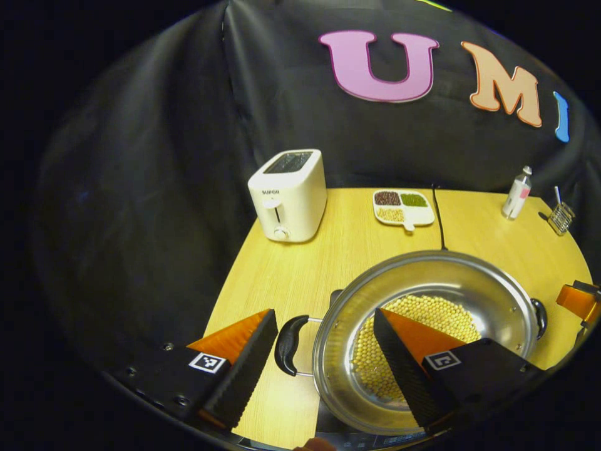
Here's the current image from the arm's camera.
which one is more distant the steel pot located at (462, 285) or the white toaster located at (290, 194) white toaster
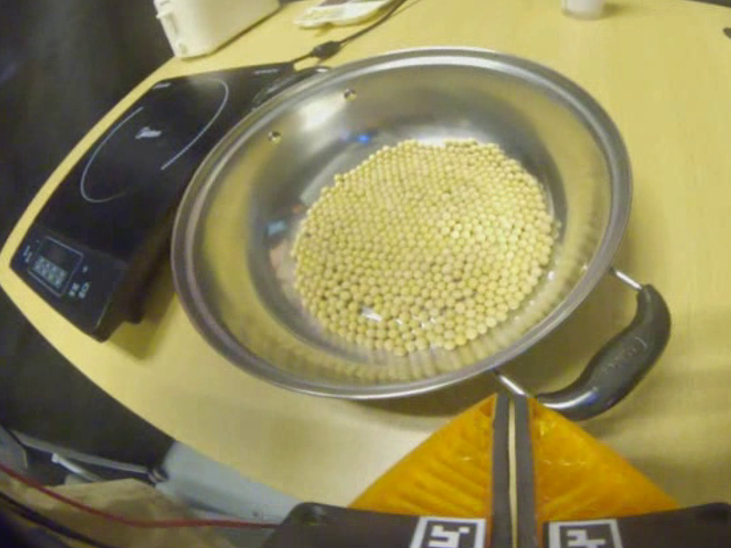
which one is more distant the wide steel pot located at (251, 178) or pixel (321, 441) wide steel pot located at (251, 178)
